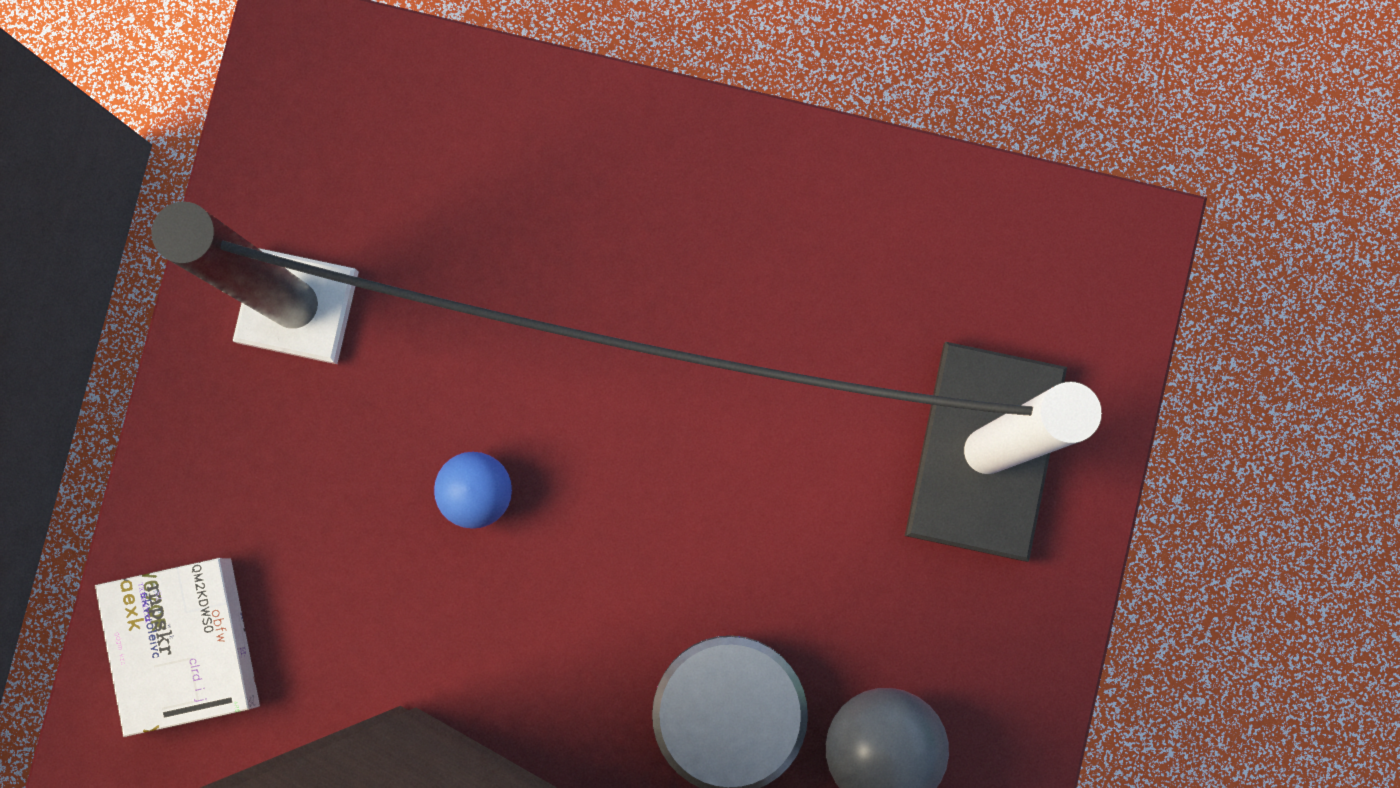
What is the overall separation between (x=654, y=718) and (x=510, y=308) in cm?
24.7

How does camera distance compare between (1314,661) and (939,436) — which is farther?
(1314,661)

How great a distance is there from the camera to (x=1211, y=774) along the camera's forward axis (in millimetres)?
1924

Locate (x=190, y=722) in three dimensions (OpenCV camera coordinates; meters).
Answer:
(-0.287, 0.185, 1.113)

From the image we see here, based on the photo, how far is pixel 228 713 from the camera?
1086 mm

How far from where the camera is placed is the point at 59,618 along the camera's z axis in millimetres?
1946

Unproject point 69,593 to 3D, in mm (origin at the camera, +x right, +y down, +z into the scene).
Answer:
(-621, 197, 1948)

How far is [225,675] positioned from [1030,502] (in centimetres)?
45.6

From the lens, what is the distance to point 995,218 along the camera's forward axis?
1.137 metres

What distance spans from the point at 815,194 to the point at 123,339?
1.052m

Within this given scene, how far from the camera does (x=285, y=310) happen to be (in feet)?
3.483

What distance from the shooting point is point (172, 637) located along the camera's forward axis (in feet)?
3.576

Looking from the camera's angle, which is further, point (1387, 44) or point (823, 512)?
point (1387, 44)

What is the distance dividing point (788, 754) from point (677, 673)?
0.075 meters

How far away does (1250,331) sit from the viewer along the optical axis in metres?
1.964

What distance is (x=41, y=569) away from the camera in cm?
195.0
